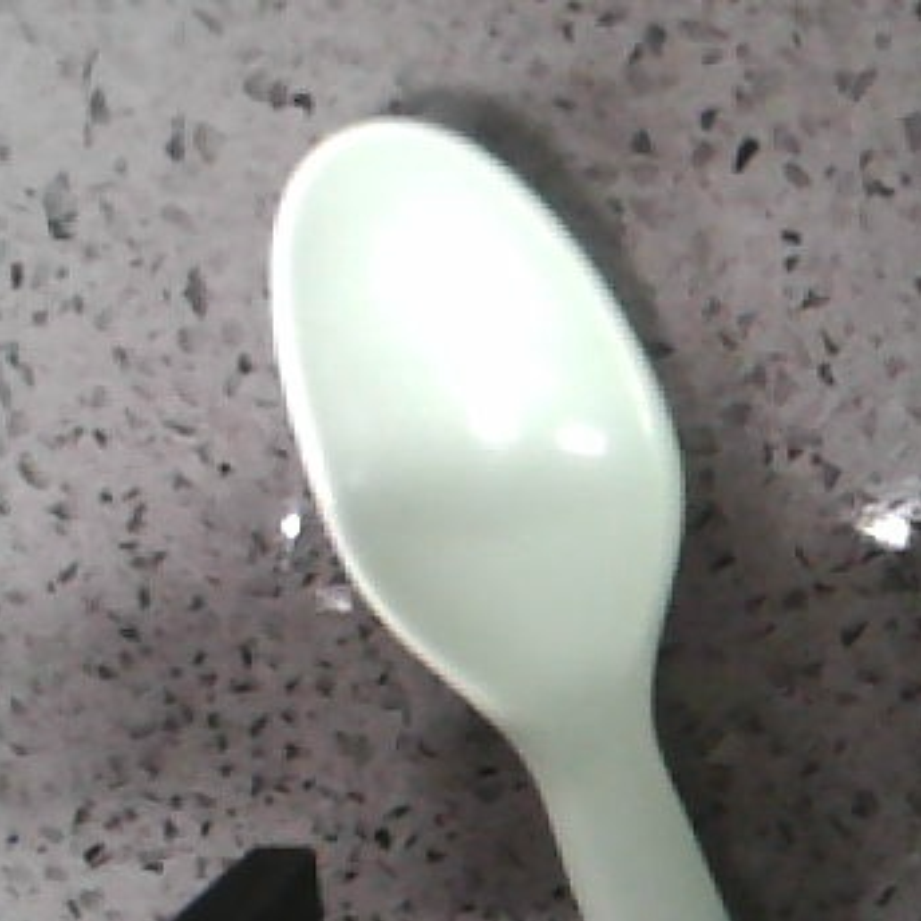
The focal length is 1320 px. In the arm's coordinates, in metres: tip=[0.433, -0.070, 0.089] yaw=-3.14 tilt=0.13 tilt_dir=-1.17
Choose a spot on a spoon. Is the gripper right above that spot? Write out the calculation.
Spoon: at (480, 456)
Going straight down, the gripper lands at: (654, 837)
Error right in the picture ≈ -0.018 m
Error up in the picture ≈ 0.039 m
Picture right, in the arm's axes = (cos(yaw), sin(yaw)) = (cos(-3.14), sin(-3.14)) = (-1.000, -0.002)
Picture up, in the arm's axes = (-sin(yaw), cos(yaw)) = (0.002, -1.000)
Move = error right · picture right + error up · picture up = -0.018 · (-1.000, -0.002) + 0.039 · (0.002, -1.000) = (0.018, -0.039) m
Goal = tip + move = (0.433, -0.070) + (0.018, -0.039) = (0.451, -0.109) m
Distance to move = √(0.018² + (-0.039)²) = 0.043 m
Lined up (within 0.02 m)? 0.043 ≥ 0.02, so no
